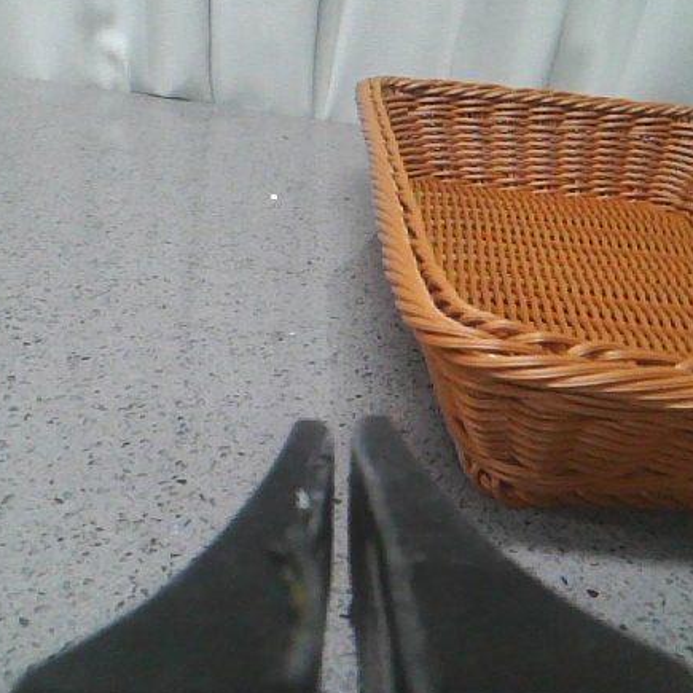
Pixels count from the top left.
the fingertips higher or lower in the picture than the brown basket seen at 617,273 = lower
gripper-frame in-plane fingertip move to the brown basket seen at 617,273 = 5 inches right, then 2 inches down
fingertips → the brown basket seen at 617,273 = 12 inches
